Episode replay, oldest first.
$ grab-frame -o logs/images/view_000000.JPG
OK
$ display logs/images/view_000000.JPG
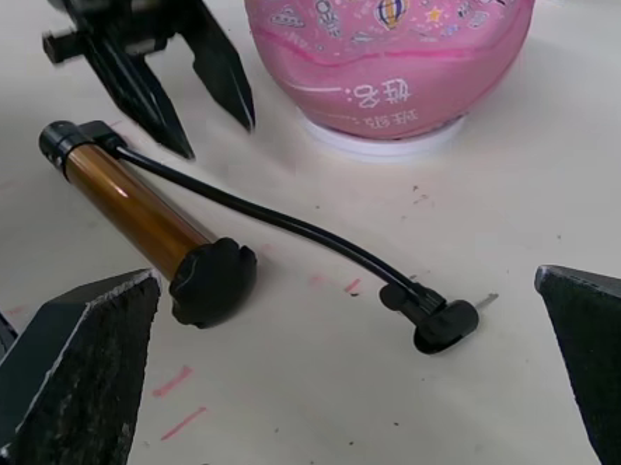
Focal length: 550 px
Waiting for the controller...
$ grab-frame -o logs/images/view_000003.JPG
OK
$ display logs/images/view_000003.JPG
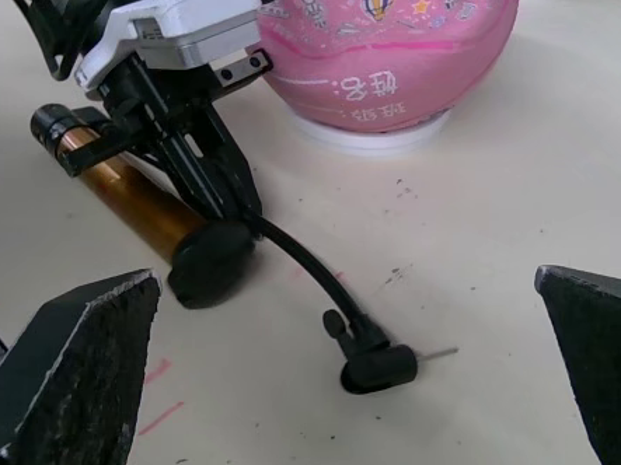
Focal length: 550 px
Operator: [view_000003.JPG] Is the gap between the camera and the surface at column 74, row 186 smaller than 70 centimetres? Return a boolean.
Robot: True
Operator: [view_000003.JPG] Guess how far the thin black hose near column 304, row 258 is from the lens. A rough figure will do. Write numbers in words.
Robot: Twenty-seven centimetres.
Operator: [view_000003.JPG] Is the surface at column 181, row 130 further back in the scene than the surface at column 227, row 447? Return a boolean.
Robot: True
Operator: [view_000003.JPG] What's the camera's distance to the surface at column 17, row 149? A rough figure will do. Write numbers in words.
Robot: Thirty-six centimetres.
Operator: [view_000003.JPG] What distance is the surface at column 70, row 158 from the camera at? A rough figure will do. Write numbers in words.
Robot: Twenty-six centimetres.
